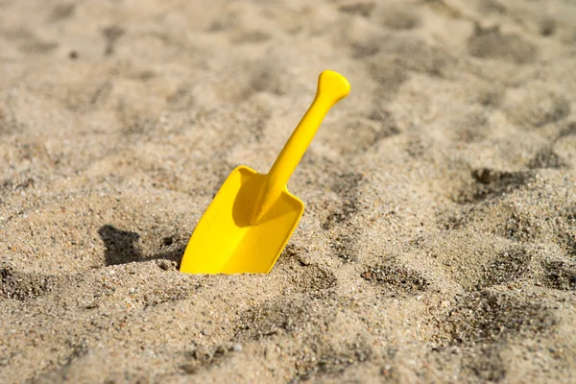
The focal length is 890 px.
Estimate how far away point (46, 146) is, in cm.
81.3
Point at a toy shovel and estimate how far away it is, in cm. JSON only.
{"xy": [259, 203], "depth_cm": 66.8}
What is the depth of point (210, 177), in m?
0.780
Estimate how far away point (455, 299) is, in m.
0.621
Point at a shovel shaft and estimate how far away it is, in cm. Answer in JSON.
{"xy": [300, 139], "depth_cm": 64.6}
